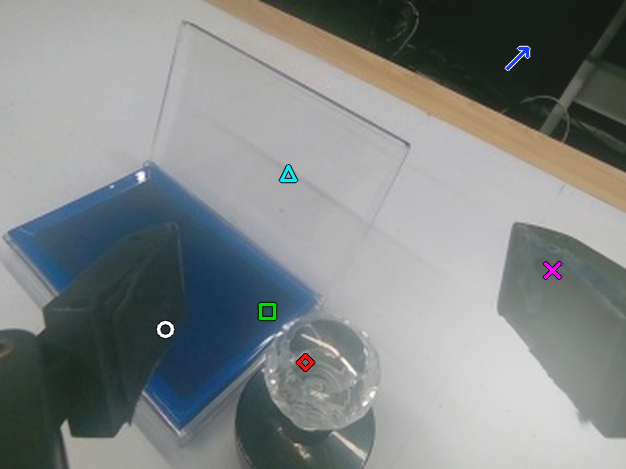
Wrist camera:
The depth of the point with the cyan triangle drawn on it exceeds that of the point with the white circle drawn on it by 0.12 m.
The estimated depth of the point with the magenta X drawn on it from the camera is 0.08 m.
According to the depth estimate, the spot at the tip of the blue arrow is 1.51 m from the camera.
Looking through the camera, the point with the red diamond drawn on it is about 0.12 m away.
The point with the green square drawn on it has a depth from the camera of 0.20 m.
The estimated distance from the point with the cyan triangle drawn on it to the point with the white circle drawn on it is 0.14 m.
